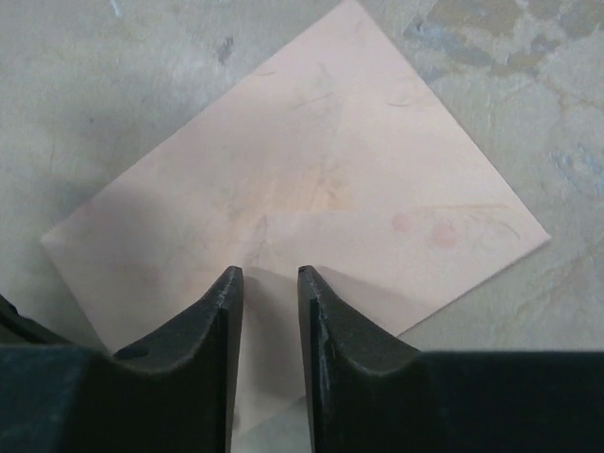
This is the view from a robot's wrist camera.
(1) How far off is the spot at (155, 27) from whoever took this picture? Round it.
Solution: About 17 centimeters from the camera.
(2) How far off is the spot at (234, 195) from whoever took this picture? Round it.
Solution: About 16 centimeters from the camera.
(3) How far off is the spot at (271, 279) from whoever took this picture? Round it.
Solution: About 15 centimeters from the camera.
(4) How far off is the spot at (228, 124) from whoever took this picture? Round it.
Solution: About 16 centimeters from the camera.
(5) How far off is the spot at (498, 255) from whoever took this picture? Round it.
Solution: About 15 centimeters from the camera.
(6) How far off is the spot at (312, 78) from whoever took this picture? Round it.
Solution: About 16 centimeters from the camera.
